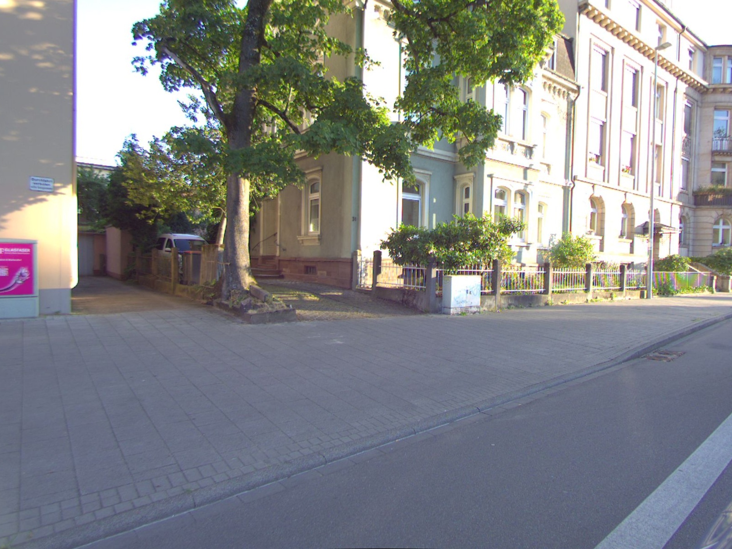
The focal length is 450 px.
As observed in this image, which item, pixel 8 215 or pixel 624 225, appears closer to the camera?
pixel 8 215

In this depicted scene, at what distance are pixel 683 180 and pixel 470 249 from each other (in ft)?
85.6

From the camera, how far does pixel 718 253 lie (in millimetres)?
26506

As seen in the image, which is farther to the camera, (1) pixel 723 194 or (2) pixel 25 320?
(1) pixel 723 194

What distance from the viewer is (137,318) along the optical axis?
28.4ft

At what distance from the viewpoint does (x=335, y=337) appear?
7.83 meters

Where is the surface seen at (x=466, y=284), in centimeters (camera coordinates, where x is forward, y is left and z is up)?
(1162, -260, -24)

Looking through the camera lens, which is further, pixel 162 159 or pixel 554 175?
pixel 554 175

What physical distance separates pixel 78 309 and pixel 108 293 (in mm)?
4439

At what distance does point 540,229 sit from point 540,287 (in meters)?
7.56

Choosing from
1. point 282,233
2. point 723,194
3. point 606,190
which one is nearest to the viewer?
point 282,233

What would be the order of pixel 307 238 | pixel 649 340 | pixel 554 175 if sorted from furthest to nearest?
pixel 554 175 → pixel 307 238 → pixel 649 340

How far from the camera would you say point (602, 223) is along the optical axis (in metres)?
23.7

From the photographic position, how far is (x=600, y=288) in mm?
16283

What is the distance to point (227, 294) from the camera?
10120mm

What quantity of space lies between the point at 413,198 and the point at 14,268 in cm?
1142

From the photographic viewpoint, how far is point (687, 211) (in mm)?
29945

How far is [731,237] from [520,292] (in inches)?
1075

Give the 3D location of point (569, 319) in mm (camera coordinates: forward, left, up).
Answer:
(11149, -5100, -1077)

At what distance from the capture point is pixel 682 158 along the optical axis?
29.1m

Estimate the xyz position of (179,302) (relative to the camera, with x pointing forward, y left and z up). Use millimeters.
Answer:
(11399, 4587, -654)

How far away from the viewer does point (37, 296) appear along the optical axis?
838 centimetres

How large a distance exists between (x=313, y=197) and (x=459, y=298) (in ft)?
24.9
